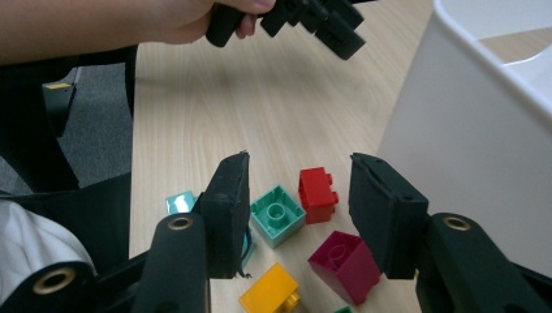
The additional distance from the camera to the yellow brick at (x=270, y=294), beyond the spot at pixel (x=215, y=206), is 93 mm.
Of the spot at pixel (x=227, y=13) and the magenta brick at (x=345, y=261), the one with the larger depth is the spot at pixel (x=227, y=13).
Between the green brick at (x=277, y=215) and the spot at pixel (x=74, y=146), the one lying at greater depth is the spot at pixel (x=74, y=146).
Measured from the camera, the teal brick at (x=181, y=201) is 200 mm away.
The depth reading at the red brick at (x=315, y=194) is 203 mm.
